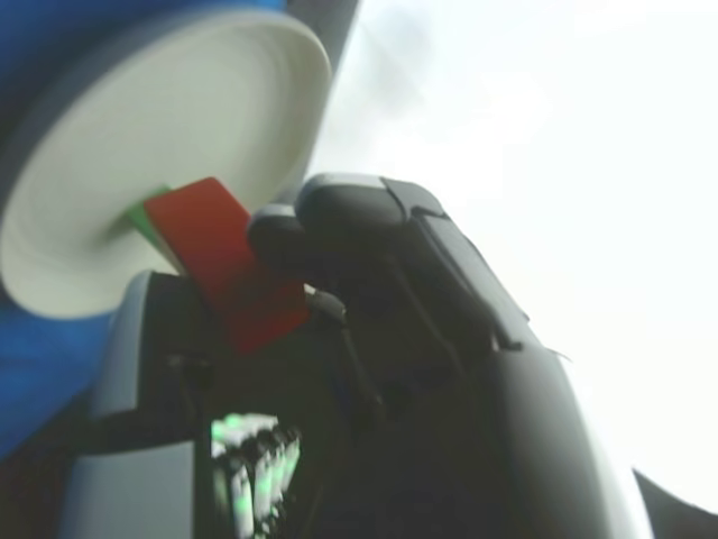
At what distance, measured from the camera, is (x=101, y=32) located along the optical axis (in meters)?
0.118

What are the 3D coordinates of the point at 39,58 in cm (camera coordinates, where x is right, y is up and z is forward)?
(-10.6, 7.0, 11.0)

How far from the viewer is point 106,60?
0.109m

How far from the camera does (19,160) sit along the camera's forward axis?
0.355 feet

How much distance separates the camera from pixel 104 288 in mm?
220

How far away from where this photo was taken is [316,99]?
0.735 ft

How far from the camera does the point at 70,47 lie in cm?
11.4

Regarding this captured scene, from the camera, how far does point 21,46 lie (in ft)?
0.339

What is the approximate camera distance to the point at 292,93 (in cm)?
22.0

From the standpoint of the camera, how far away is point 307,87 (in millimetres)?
215
